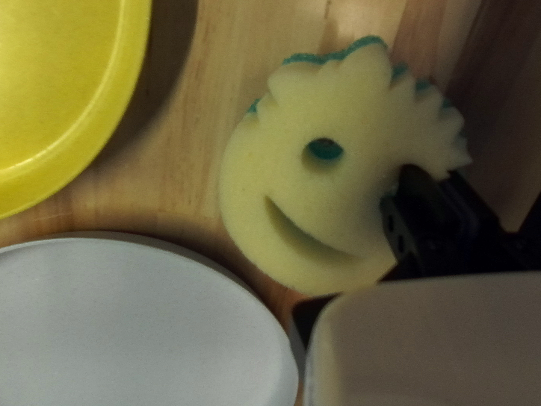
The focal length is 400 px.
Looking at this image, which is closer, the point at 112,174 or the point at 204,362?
the point at 112,174

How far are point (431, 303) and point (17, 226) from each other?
9.21 inches

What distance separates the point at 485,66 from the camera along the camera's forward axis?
204 mm

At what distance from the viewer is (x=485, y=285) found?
0.255 ft

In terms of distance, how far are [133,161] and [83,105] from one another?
37 millimetres

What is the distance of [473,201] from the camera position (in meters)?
0.125

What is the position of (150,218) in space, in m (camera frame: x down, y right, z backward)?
(0.009, -0.070, -0.232)

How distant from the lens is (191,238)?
9.49 inches

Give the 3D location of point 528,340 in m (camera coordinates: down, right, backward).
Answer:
(0.023, 0.043, -0.067)

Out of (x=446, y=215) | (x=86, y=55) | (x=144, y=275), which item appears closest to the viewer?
(x=446, y=215)

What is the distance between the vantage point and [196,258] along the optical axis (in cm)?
23.1

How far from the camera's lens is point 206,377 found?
0.298 m

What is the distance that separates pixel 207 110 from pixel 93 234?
0.094m

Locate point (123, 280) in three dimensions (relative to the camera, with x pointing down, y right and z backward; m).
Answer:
(0.048, -0.092, -0.249)

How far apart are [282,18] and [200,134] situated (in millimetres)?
70

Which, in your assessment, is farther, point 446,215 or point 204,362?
point 204,362

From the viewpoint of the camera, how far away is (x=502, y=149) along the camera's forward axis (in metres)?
0.227

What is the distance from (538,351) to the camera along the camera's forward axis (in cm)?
6.5

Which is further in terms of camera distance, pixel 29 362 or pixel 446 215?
pixel 29 362

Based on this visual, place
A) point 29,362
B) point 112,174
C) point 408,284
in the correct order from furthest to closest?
1. point 29,362
2. point 112,174
3. point 408,284

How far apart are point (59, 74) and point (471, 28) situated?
0.651 ft

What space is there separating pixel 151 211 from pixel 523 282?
7.58 inches

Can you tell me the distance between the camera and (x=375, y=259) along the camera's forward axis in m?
0.163
